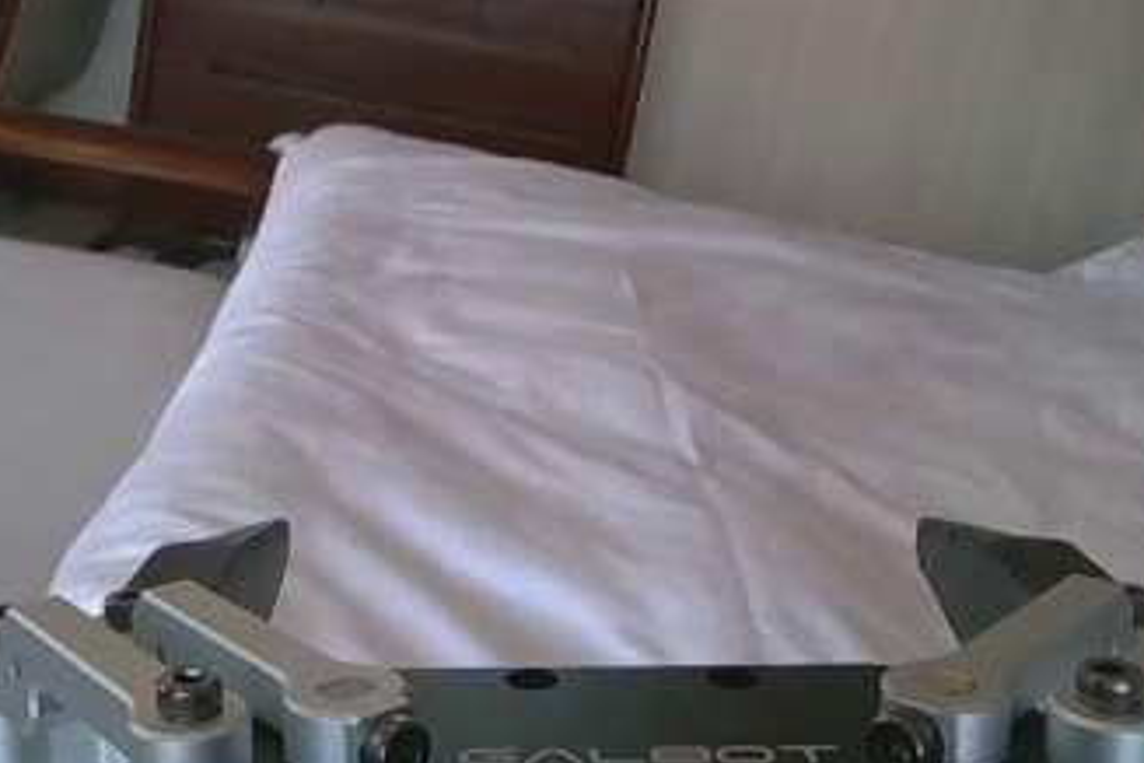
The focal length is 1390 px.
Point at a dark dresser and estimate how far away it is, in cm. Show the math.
Pixel: (295, 12)
Edges: (145, 6), (645, 62)
Apparent size = √((645 − 145)² + (62 − 6)²) = 503 px
Actual size ≈ 113.0 cm
Distance from the camera = focal length × actual size ÷ apparent size = 1390 × 113.0 ÷ 503 = 312.3 cm
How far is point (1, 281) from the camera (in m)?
1.447
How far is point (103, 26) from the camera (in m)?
3.407
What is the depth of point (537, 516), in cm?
69.9
